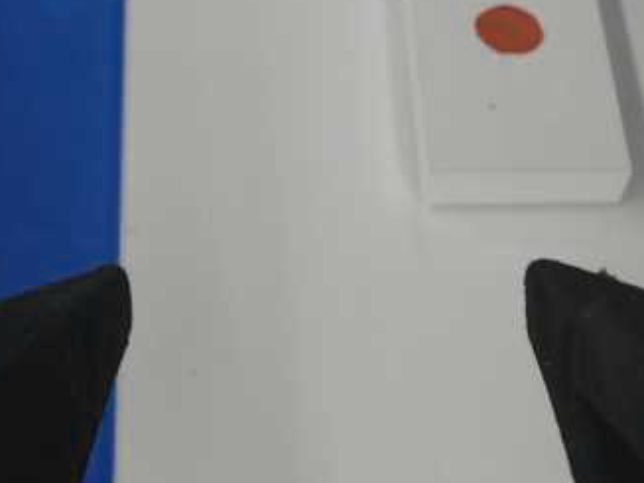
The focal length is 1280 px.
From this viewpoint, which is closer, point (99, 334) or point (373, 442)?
point (99, 334)

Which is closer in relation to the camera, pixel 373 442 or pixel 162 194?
pixel 373 442

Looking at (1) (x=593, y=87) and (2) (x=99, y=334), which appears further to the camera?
(1) (x=593, y=87)

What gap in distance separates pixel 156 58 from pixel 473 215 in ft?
0.353

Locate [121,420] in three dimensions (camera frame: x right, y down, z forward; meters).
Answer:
(-0.050, 0.045, 0.322)

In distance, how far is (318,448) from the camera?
319 millimetres

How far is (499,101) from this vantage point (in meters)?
0.351

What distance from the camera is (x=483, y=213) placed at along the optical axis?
14.03 inches

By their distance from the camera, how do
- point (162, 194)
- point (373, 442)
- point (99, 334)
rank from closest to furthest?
point (99, 334) → point (373, 442) → point (162, 194)

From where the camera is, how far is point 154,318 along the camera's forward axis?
0.337 meters

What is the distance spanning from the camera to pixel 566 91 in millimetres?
354

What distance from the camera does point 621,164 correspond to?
0.342 meters

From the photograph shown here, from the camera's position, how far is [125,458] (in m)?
0.316

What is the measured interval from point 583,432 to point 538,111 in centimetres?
22.4

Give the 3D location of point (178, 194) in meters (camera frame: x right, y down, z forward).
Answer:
(-0.040, -0.013, 0.358)

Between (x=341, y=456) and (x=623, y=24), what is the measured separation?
17.0 centimetres

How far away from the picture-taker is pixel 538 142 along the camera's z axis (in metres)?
0.344

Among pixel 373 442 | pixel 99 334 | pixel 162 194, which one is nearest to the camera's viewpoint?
pixel 99 334

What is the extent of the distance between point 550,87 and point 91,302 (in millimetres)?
239

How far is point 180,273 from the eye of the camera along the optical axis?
1.130 feet

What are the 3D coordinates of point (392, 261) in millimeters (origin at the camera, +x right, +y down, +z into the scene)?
(19, 5, 348)

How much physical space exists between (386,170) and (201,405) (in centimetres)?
8.8

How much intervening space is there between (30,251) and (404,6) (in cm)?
12.7
